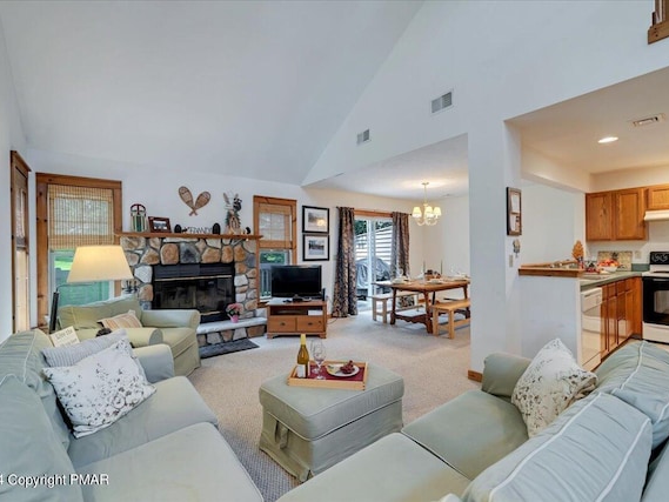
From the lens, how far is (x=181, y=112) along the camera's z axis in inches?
158

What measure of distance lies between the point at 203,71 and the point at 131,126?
3.98ft

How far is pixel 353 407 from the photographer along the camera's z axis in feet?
6.44

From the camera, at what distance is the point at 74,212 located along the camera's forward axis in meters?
4.13

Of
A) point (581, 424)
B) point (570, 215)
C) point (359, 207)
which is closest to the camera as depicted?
point (581, 424)

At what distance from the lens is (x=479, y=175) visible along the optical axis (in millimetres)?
3216

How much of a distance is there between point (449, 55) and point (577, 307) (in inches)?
110

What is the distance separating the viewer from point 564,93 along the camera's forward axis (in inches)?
103

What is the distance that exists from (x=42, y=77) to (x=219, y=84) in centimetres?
165

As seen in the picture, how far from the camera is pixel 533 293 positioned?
3.17m

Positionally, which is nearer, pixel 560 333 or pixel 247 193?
pixel 560 333

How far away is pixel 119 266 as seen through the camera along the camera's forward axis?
2576 millimetres

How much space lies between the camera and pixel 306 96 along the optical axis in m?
4.34

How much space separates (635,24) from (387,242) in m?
5.45

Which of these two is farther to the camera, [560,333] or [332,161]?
[332,161]

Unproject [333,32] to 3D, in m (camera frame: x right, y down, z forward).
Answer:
(-0.01, -2.45, 3.69)

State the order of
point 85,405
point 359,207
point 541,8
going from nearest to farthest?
point 85,405
point 541,8
point 359,207

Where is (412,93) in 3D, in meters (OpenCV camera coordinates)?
(0.92, -1.86, 3.88)

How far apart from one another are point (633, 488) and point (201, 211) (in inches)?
203

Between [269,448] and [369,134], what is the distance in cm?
385

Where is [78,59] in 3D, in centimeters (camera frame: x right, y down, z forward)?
(-246, -184, 319)

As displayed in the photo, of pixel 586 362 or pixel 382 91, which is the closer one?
pixel 586 362

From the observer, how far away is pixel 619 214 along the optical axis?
190 inches
